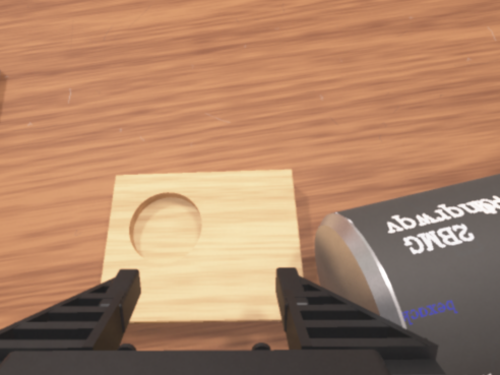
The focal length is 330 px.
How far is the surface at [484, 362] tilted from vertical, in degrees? about 46°
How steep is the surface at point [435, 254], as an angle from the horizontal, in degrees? about 12°
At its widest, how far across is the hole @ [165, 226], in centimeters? about 3.9 centimeters
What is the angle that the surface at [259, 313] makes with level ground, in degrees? about 0°
